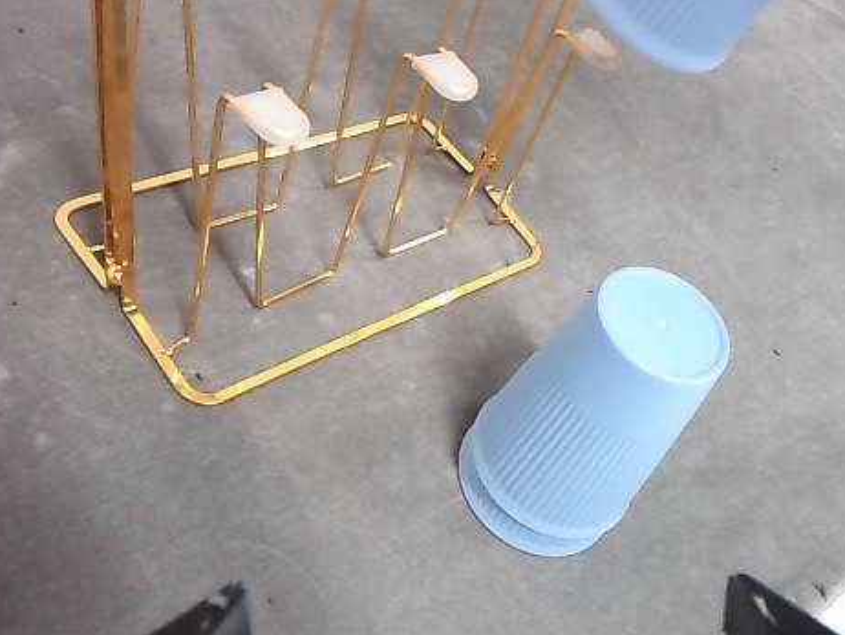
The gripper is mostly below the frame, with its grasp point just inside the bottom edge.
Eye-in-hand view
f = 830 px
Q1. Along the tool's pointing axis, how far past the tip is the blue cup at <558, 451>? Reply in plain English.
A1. 20.7 centimetres more.

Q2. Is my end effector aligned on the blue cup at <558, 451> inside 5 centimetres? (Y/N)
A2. N

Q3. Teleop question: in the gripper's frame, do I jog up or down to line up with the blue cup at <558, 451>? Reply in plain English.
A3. The gripper should go down.

